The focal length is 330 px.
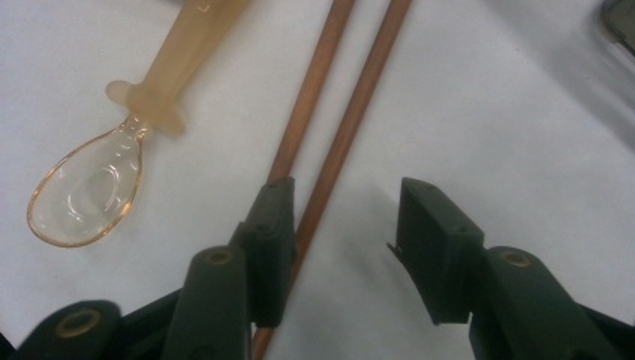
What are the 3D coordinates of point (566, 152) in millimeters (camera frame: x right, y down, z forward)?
(93, -10, 120)

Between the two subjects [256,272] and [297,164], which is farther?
[297,164]

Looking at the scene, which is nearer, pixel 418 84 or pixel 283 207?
pixel 283 207

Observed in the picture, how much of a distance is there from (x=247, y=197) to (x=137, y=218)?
4.3 centimetres

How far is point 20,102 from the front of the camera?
0.419ft

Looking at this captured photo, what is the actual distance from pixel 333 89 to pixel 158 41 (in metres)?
0.072

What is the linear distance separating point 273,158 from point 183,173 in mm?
35

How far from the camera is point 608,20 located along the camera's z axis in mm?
119

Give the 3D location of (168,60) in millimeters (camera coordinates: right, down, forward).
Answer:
(-53, -43, 116)

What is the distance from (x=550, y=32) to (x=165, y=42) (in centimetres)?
14.4

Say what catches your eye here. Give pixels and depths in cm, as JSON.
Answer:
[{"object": "chopsticks", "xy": [339, 152], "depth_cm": 12.2}, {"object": "translucent spoon", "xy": [113, 165], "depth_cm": 12.5}]

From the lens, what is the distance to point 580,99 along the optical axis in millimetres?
122

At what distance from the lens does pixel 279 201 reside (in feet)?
0.273

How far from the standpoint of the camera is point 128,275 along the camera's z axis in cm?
12.2

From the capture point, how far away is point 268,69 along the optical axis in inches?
4.95

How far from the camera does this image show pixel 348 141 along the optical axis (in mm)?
122

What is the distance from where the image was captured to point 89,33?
12.9 cm
